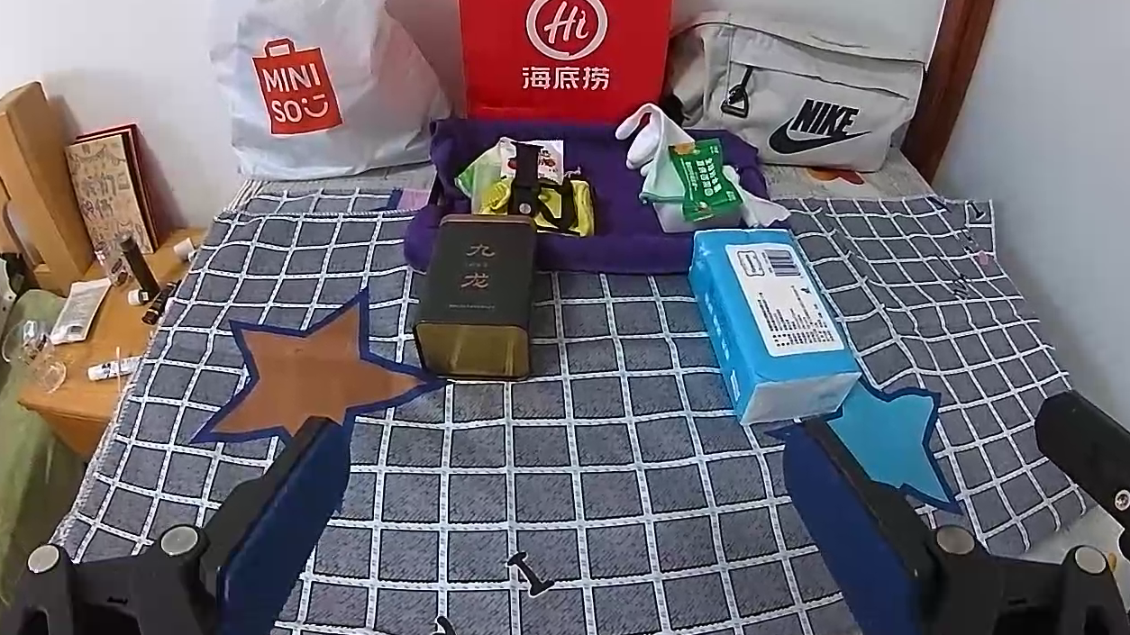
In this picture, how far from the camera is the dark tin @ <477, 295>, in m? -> 0.379 m.
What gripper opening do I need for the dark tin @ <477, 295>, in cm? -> 8.0 cm.
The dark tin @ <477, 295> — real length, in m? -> 0.131 m.
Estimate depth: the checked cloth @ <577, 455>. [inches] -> 14.2 in.
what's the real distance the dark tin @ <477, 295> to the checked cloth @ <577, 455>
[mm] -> 129 mm.
